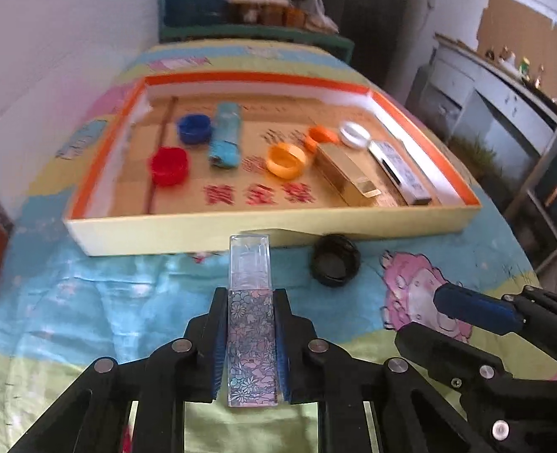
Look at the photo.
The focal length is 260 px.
### Say the depth of pixel 203,130.
about 19.6 centimetres

### What margin of depth does pixel 375,59 have over pixel 339,233?
about 165.5 centimetres

### Distance from pixel 394,74 to pixel 203,130?
about 250.2 centimetres

### What's the range from the camera to pixel 403,311?
about 14.1 centimetres

### i need the depth for pixel 394,74
about 195.3 centimetres

### Figure out whether pixel 328,381 or pixel 211,244 is nearer the camera.
pixel 328,381

### If I drew a straight line from pixel 211,244 to pixel 375,59, how long would it be?
about 240.2 centimetres

